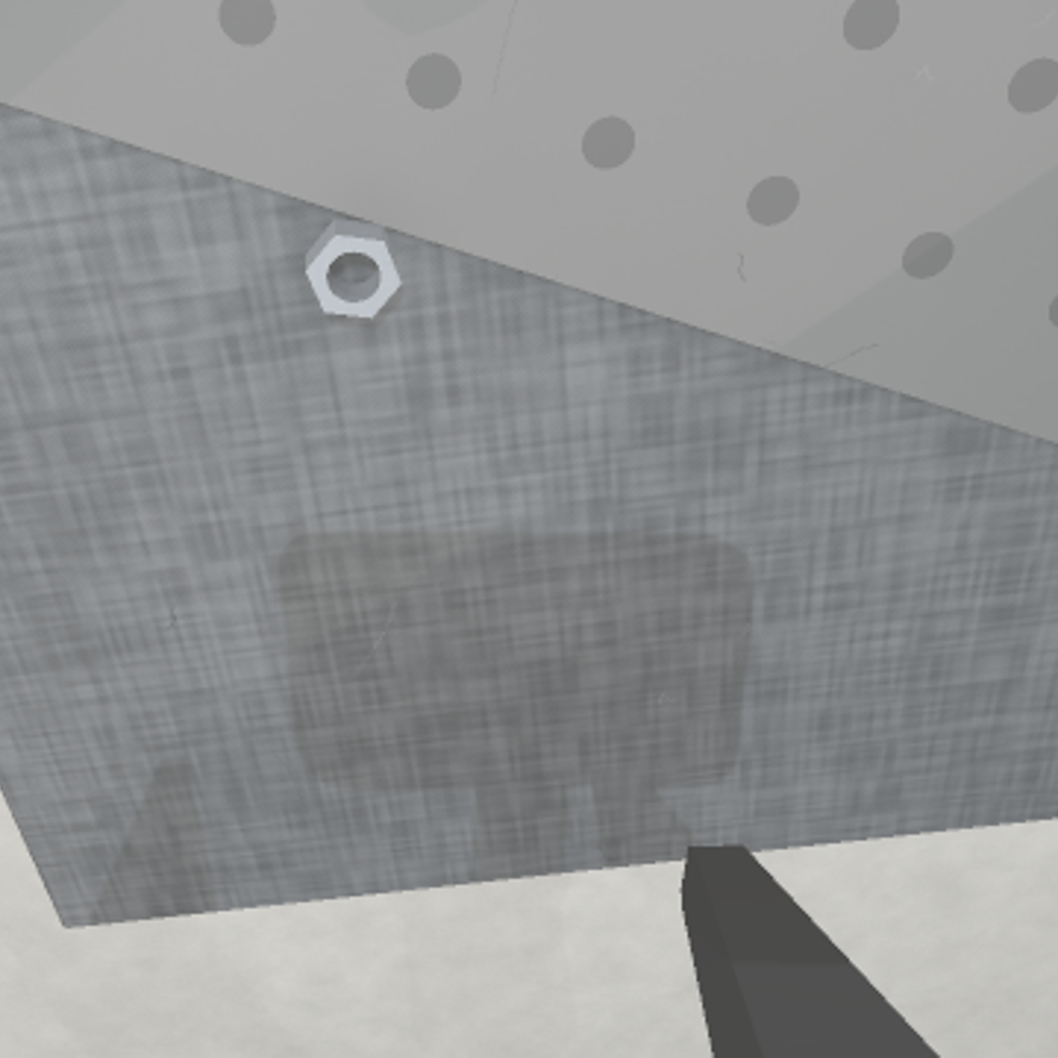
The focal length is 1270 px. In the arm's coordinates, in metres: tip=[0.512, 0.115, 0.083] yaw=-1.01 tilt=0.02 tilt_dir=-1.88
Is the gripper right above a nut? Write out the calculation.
Nut: pixel (348, 292)
Where the gripper would land: (305, 303)
Gap right in the picture ≈ 0.007 m
Gap up in the picture ≈ 0.003 m
Picture right, in the arm's axes = (cos(yaw), sin(yaw)) = (cos(-1.01), sin(-1.01)) = (0.532, -0.847)
Picture up, in the arm's axes = (-sin(yaw), cos(yaw)) = (0.847, 0.532)
Move = gap right × picture right + gap up × picture up = 0.007 × (0.532, -0.847) + 0.003 × (0.847, 0.532) = (0.006, -0.004) m
New position = tip + move = (0.512, 0.115) + (0.006, -0.004) = (0.518, 0.111) m
Distance to move = √(0.006² + (-0.004)²) = 0.007 m
Lined up (within 0.02 m)? 0.007 < 0.02, so yes
